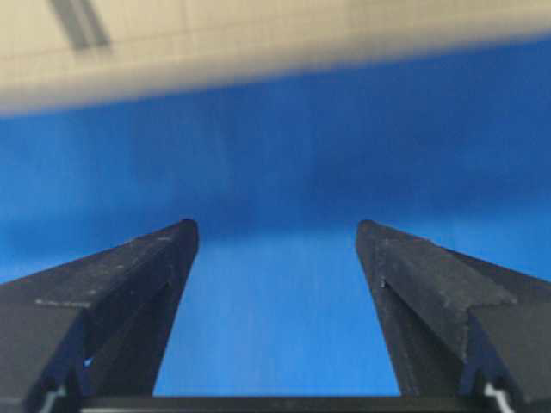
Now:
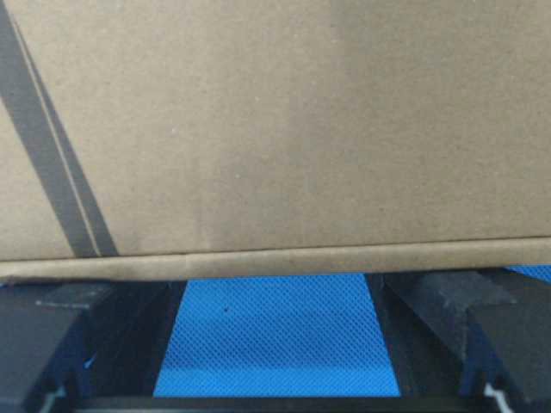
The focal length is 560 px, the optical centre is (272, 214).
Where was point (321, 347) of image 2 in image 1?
[334, 215]
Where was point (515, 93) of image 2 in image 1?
out of view
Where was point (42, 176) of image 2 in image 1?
out of view
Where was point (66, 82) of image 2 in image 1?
out of view
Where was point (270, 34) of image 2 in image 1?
out of view
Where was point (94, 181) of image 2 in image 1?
out of view
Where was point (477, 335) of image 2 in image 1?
on the gripper
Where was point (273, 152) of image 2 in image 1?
out of view
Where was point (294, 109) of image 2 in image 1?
out of view
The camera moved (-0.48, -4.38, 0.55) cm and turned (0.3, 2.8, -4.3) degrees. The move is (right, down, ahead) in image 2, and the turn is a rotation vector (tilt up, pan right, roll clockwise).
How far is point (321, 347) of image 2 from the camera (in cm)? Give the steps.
In image 1: (334, 215)
Lens distortion: small
With the camera's turn undone = (334, 215) rotated by (-0.3, -2.8, 4.3) degrees = (306, 222)
Parallax in y = 222 - 347 = -125 px
Pixels from centre = 222 - 214 = 8 px
Depth = (focal length * move down - pixels from centre * move ahead) / parallax = (560 * (-4.38) - 8 * 0.55) / (-125) = (-2452.8 - 4.4) / (-125) = -2457.2 / (-125) = 19.7 cm
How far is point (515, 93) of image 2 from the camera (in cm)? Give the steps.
In image 1: out of view, so can't triangulate
Estimated depth ~ 8.5 cm
